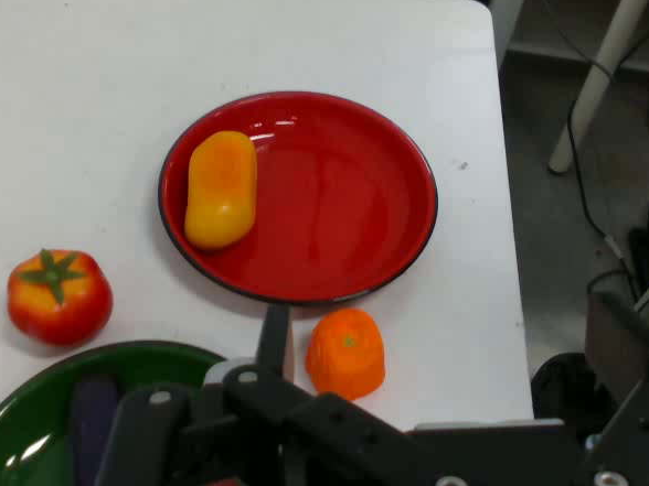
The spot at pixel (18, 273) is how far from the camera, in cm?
approximately 47.7 centimeters
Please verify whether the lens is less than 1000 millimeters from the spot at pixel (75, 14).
yep
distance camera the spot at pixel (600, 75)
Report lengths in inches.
approximately 51.7 inches
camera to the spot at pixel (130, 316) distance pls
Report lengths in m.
approximately 0.532 meters
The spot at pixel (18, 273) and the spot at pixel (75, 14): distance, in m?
approximately 0.385 meters
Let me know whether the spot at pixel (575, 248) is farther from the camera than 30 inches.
yep
